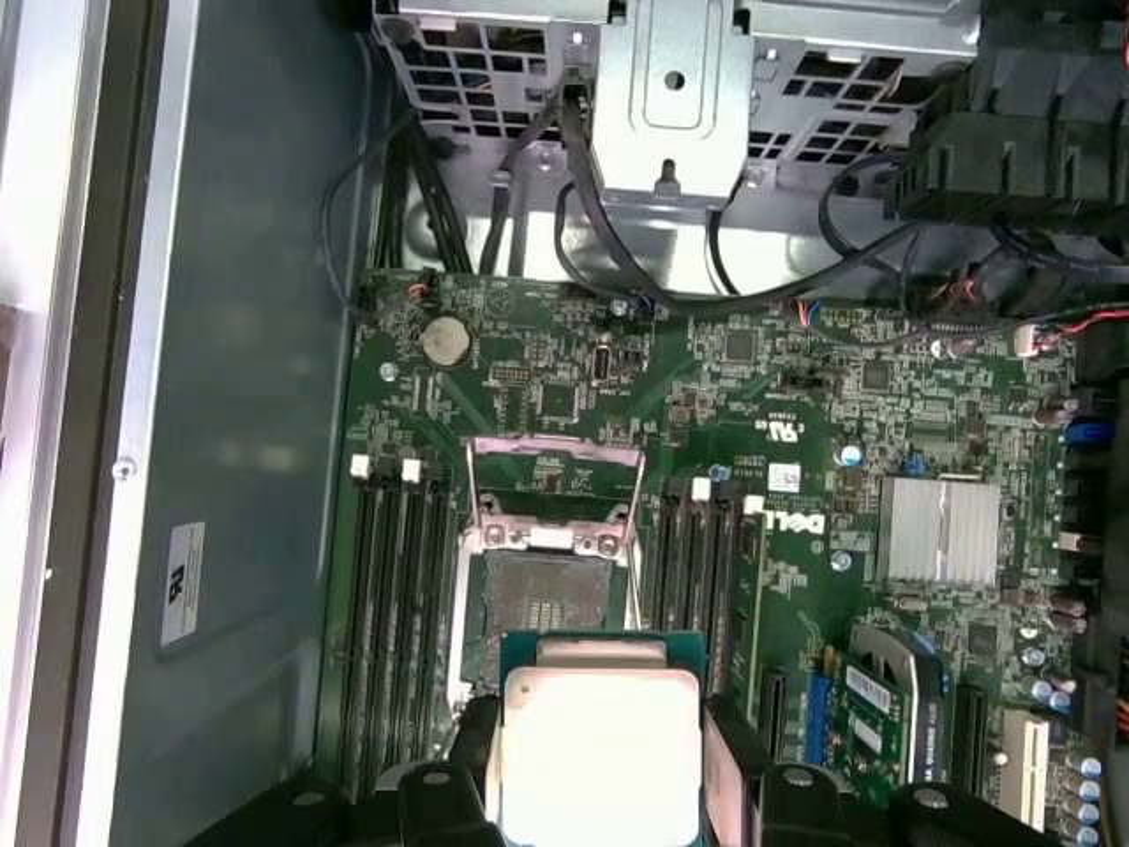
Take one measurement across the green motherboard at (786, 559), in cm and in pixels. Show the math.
Actual size: about 30.1 cm
Edge pixels: (336, 528), (1056, 579)
Size in pixels = sqrt((1056 - 336)^2 + (579 - 528)^2) = 722 px
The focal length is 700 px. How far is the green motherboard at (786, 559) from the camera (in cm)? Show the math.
Depth = focal length * actual size / size in pixels = 700 * 30.1 / 722 = 29.2 cm
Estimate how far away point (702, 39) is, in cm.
21.6
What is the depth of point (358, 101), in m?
0.282
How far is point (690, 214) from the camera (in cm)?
31.0
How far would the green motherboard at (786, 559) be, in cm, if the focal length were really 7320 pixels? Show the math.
Depth = focal length * actual size / size in pixels = 7320 * 30.1 / 722 = 305.2 cm
